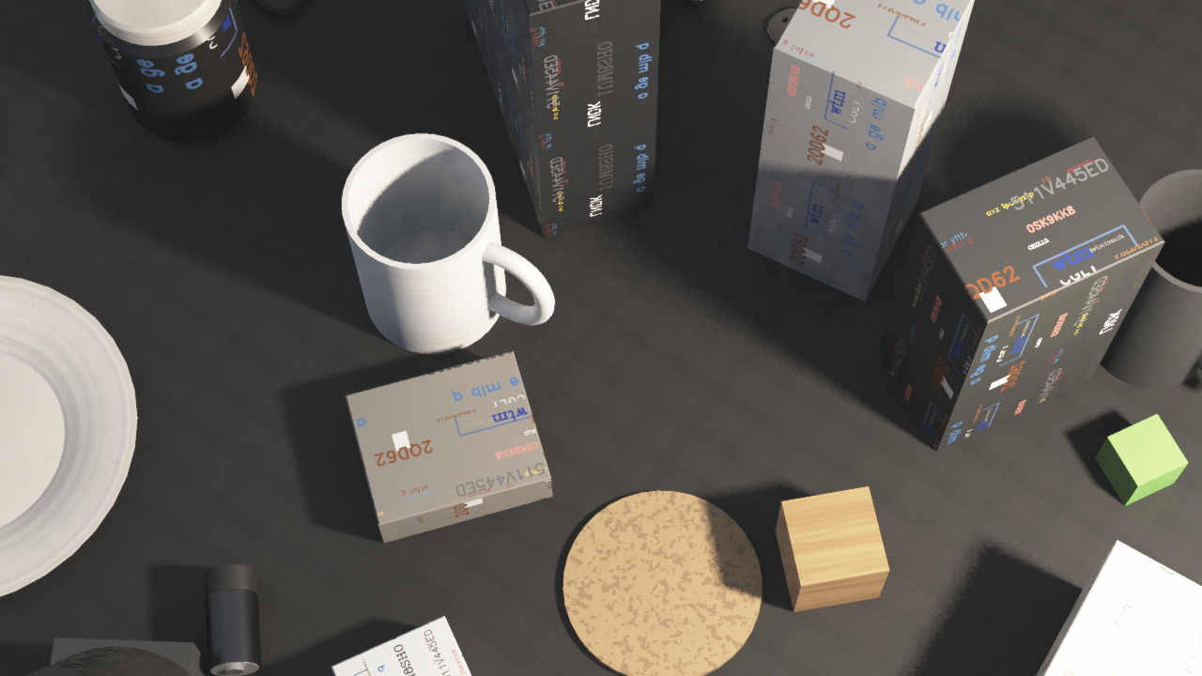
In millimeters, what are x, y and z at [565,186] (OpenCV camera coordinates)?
(-18, -79, 1056)

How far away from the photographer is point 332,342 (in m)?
1.077

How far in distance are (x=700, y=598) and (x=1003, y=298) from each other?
22.3cm

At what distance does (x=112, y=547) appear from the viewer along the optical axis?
1.030 metres

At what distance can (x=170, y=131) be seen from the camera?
43.81 inches

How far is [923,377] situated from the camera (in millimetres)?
1019

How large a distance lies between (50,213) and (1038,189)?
53.4 cm

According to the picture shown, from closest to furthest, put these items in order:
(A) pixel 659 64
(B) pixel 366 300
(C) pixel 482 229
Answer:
(C) pixel 482 229 < (B) pixel 366 300 < (A) pixel 659 64

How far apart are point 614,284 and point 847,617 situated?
0.716 feet

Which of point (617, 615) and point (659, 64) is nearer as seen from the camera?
point (617, 615)

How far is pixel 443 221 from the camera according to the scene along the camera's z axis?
1.091m

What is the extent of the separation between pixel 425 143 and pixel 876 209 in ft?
0.744

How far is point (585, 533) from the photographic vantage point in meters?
1.027

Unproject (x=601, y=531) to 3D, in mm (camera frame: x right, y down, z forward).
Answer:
(0, 98, 1028)

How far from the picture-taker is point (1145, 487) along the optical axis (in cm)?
101.9

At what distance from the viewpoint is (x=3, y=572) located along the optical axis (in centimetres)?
101.2

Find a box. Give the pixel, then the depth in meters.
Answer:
[1015,291], 0.911 meters
